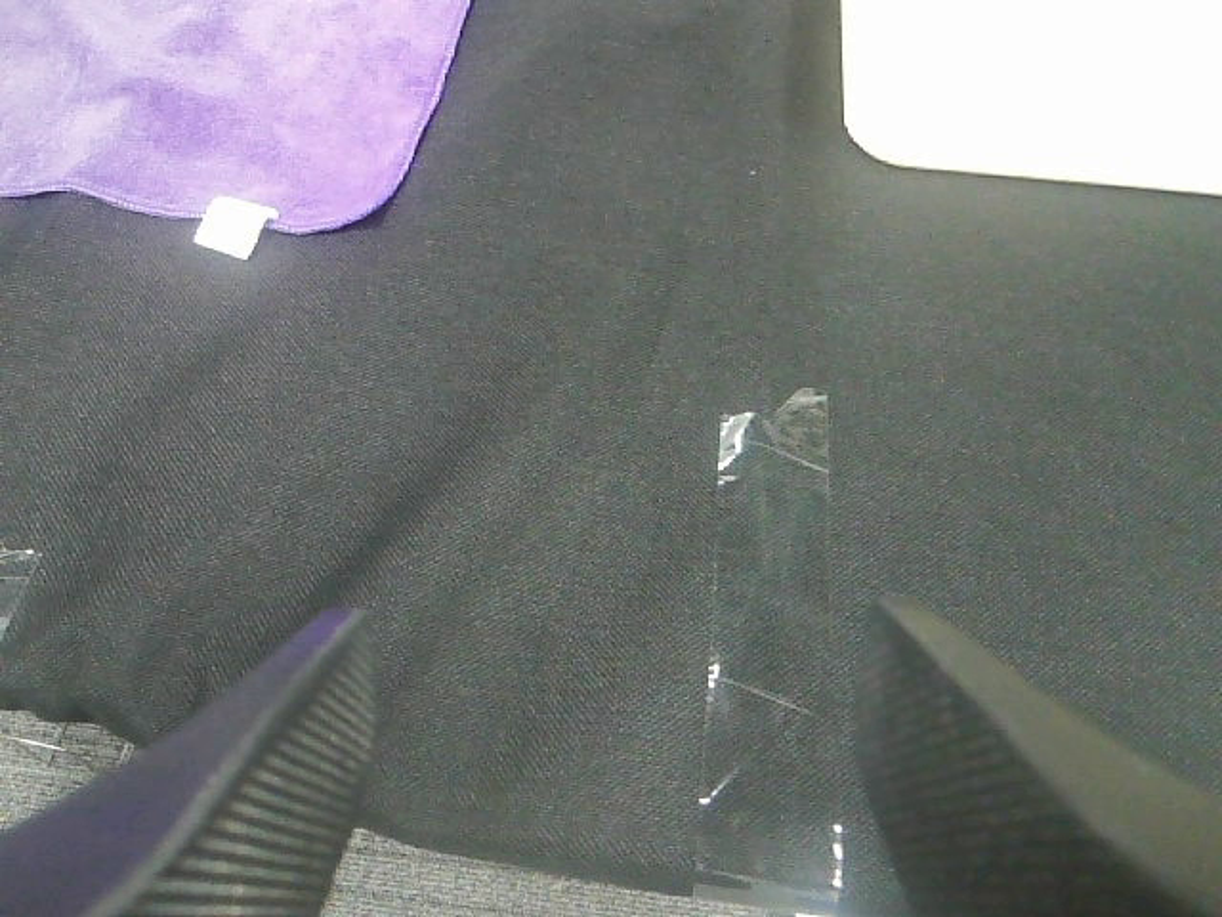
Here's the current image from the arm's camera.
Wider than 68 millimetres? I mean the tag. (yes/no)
no
